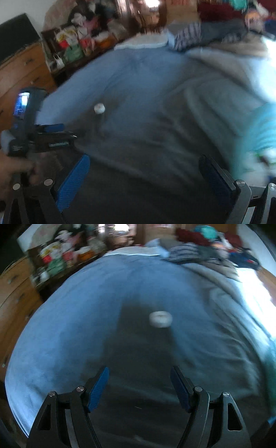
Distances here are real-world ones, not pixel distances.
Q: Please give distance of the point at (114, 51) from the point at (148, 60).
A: 362 mm
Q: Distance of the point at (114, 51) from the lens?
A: 876 mm
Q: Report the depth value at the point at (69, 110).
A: 406 mm
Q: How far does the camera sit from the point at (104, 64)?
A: 683 mm
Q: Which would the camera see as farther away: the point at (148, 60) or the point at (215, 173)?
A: the point at (148, 60)
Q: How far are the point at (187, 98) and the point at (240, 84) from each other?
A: 269 mm
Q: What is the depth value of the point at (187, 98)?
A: 370 mm
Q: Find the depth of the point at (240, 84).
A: 404 mm
